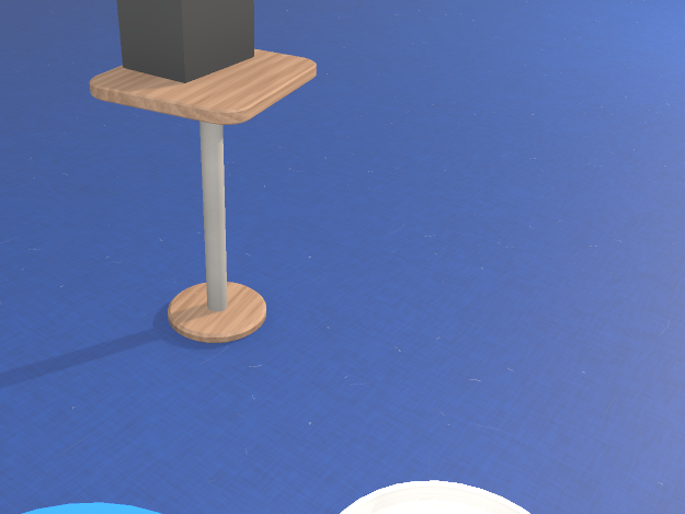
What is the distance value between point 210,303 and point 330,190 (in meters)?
0.235

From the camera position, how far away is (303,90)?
0.968 metres

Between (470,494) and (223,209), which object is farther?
(223,209)

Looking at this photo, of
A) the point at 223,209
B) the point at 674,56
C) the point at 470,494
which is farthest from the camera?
the point at 674,56

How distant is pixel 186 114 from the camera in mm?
393

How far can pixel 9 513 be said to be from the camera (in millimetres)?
375

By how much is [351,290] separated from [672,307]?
0.246 meters

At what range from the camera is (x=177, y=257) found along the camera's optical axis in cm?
59.6

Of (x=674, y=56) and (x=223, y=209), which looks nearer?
(x=223, y=209)

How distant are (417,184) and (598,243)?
182 mm

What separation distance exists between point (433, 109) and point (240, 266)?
0.440 meters

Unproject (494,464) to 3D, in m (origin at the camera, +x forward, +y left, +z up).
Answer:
(0.423, -0.086, -0.117)

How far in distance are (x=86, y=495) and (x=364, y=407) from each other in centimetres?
16.5

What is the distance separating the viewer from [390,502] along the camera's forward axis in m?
0.365

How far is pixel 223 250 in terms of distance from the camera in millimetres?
500

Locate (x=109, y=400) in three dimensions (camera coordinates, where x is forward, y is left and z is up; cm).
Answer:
(45.0, 14.0, -8.6)

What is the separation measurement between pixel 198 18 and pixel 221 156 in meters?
0.087

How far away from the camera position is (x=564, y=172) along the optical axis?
0.786m

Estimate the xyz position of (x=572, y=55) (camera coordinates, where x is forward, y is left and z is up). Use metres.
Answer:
(1.192, -0.365, 0.319)

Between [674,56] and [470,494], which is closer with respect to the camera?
[470,494]

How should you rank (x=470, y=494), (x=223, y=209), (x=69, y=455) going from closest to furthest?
(x=470, y=494) → (x=69, y=455) → (x=223, y=209)

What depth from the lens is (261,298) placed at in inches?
21.20

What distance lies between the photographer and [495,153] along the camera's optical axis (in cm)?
82.0
